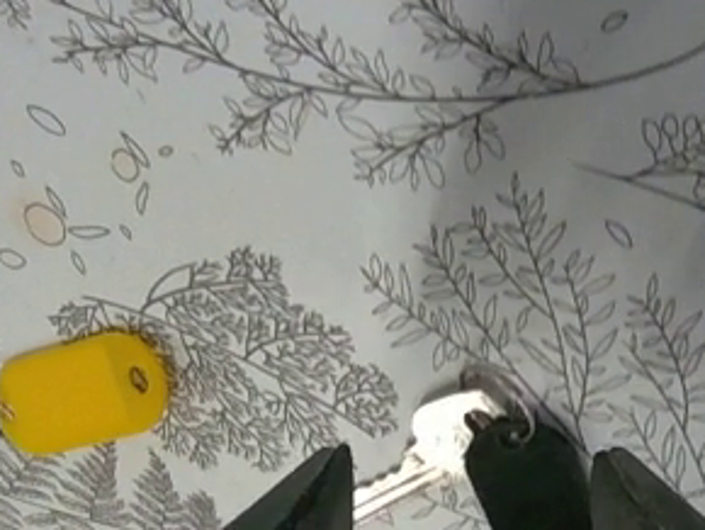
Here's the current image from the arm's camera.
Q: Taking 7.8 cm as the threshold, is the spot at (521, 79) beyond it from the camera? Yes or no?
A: yes
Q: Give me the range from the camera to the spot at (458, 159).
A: 16 cm
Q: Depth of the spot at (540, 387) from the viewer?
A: 17 cm
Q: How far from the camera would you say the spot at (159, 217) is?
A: 19 cm
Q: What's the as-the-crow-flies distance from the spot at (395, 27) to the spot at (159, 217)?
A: 6 cm
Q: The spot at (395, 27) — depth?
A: 15 cm
